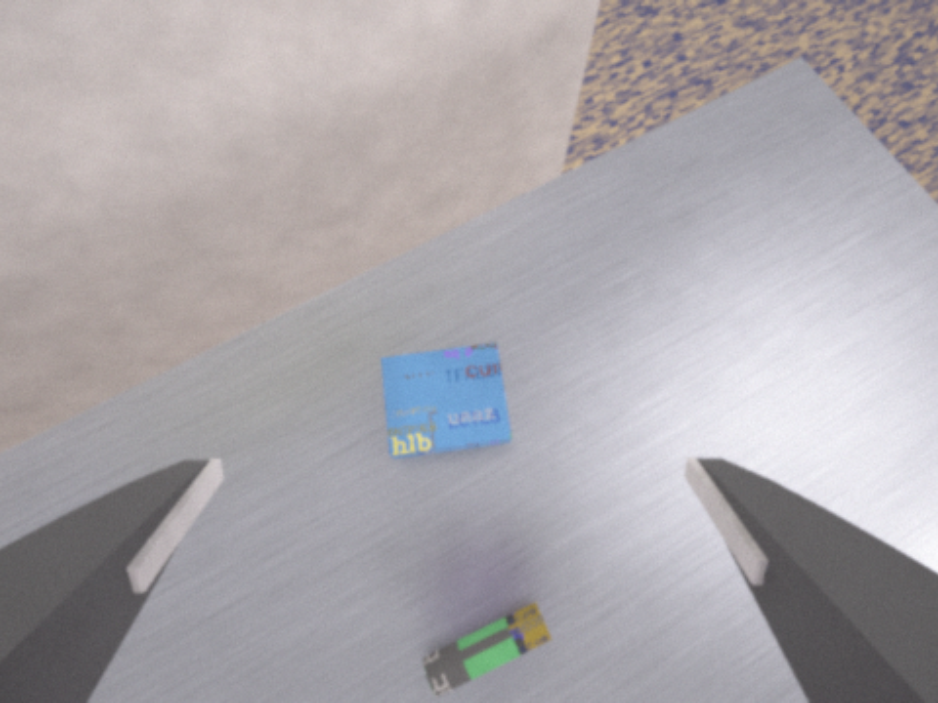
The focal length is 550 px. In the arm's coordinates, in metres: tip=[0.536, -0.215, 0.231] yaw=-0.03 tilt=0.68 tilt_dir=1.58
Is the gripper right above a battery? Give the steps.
Battery: pixel (485, 649)
Spot straight below the gripper: (473, 502)
Gap right in the picture ≈ 0.007 m
Gap up in the picture ≈ -0.078 m
Picture right, in the arm's axes = (cos(yaw), sin(yaw)) = (cos(-0.03), sin(-0.03)) = (1.000, -0.030)
Picture up, in the arm's axes = (-sin(yaw), cos(yaw)) = (0.030, 1.000)
Move = gap right * picture right + gap up * picture up = 0.007 * (1.000, -0.030) + (-0.078) * (0.030, 1.000) = (0.005, -0.078) m
Goal = tip + move = (0.536, -0.215) + (0.005, -0.078) = (0.541, -0.293) m
Length of the move = sqrt(0.005^2 + (-0.078)^2) = 0.078 m
Lined up (within 0.02 m)? 0.078 >= 0.02, so no
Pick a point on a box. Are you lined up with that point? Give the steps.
Box: pixel (444, 401)
Spot straight below the gripper: (473, 502)
Gap right in the picture ≈ -0.017 m
Gap up in the picture ≈ 0.060 m
Picture right, in the arm's axes = (cos(yaw), sin(yaw)) = (cos(-0.03), sin(-0.03)) = (1.000, -0.030)
Picture up, in the arm's axes = (-sin(yaw), cos(yaw)) = (0.030, 1.000)
Move = gap right * picture right + gap up * picture up = -0.017 * (1.000, -0.030) + 0.060 * (0.030, 1.000) = (-0.015, 0.061) m
Goal = tip + move = (0.536, -0.215) + (-0.015, 0.061) = (0.521, -0.154) m
Length of the move = sqrt((-0.015)^2 + 0.061^2) = 0.063 m
Lined up (within 0.02 m)? 0.063 >= 0.02, so no
